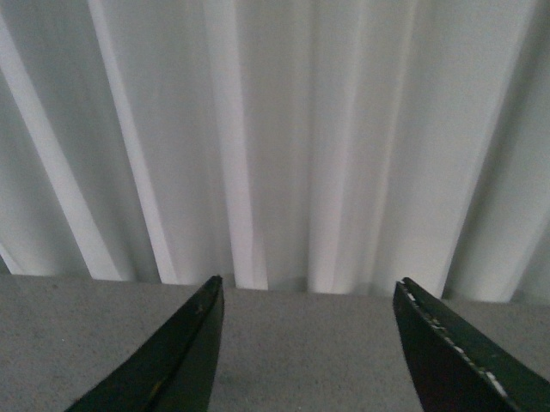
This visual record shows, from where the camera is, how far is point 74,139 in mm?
504

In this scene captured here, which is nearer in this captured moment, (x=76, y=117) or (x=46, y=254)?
(x=76, y=117)

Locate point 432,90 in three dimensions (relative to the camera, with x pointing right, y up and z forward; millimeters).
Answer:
(200, 153, 432)

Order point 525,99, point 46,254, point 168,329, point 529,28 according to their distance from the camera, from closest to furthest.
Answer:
point 168,329 → point 529,28 → point 525,99 → point 46,254

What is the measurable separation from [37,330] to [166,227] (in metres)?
0.27

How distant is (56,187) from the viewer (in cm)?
55.2

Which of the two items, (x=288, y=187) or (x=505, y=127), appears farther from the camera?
(x=288, y=187)

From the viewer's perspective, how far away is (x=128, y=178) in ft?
1.96

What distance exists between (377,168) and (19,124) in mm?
564

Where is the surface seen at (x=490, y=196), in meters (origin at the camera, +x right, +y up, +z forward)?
(0.326, 0.020, 0.514)

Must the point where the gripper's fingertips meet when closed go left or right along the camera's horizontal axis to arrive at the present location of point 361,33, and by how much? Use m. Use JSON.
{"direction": "right", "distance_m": 0.091}

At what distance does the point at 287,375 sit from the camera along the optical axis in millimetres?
485

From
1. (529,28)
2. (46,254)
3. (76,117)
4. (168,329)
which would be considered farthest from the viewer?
(46,254)

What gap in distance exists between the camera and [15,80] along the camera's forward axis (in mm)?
444

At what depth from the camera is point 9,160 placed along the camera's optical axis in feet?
1.81

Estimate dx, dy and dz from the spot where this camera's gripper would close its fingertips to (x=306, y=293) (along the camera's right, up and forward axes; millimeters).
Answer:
(49, -130, 527)

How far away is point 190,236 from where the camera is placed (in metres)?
0.61

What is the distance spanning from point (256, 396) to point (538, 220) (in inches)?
18.40

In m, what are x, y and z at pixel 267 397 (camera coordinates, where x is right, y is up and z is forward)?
(-0.010, -0.253, 0.457)

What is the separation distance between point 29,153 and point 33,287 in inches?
10.12

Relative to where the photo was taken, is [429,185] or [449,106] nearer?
[449,106]

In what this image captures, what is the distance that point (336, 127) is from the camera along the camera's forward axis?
1.517 ft

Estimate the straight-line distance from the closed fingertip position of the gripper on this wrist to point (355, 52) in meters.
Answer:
0.38

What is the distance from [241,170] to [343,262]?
241 mm

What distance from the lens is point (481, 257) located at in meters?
0.57

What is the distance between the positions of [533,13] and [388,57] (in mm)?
147

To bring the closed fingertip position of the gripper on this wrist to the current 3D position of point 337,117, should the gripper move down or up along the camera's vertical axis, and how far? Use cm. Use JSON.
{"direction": "up", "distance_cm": 14.6}
